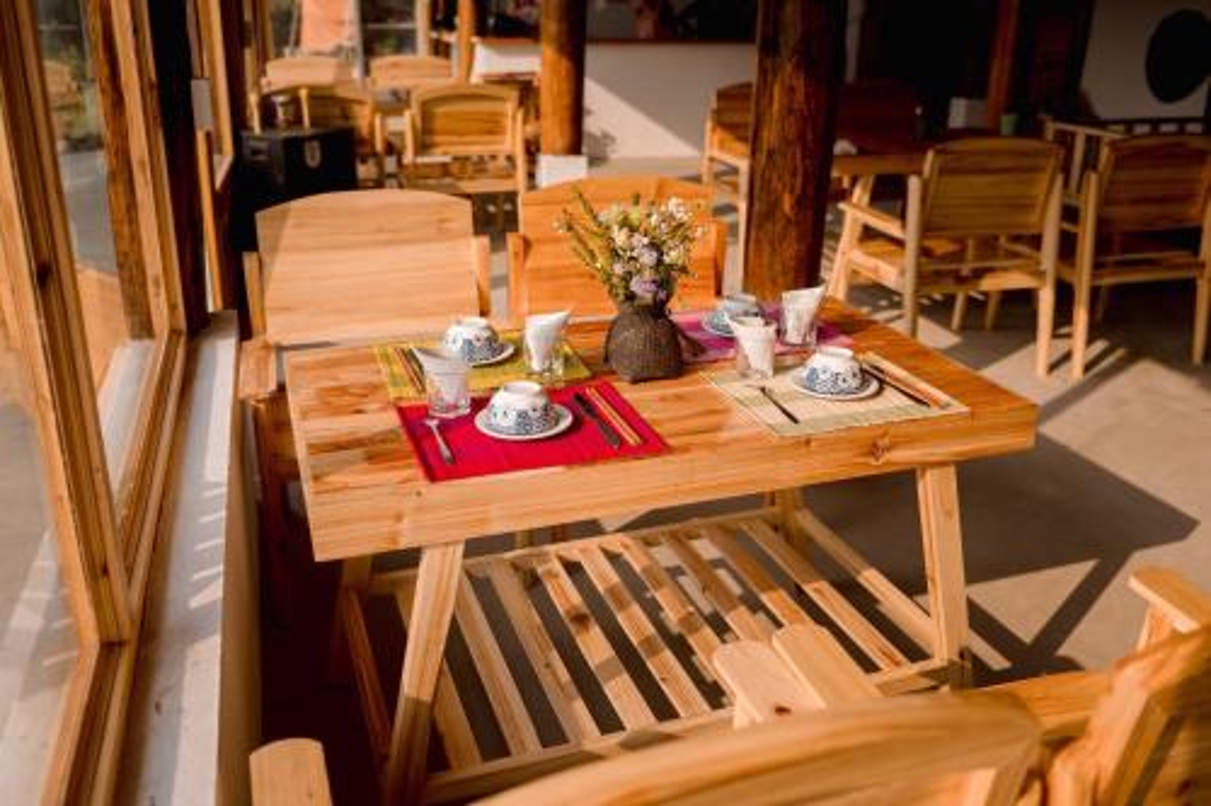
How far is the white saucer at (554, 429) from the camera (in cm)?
162.9
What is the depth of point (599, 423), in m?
1.674
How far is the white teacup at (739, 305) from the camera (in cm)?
216.6
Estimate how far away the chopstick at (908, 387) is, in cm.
184.7
